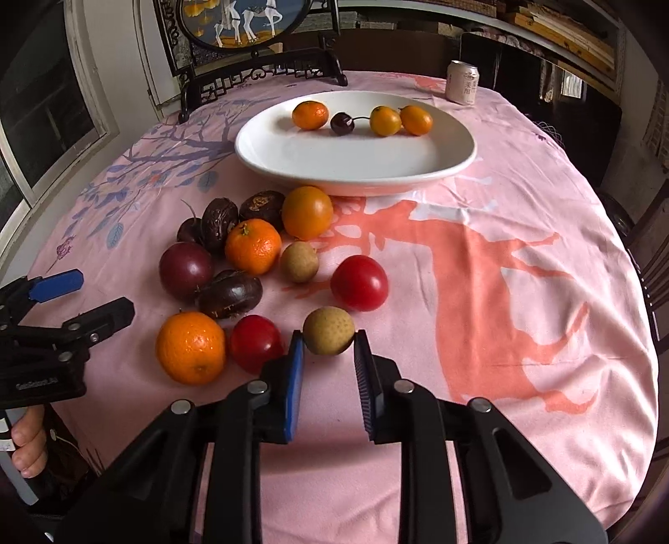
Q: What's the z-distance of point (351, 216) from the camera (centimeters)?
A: ~19.6 centimeters.
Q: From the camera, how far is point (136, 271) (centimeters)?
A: ~18.1 centimeters.
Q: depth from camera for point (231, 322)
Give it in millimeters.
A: ~144 millimeters.
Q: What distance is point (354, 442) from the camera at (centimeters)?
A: ~10.3 centimeters.
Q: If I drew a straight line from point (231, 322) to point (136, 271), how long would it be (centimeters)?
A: ~12.3 centimeters.
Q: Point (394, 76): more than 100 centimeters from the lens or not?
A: No.
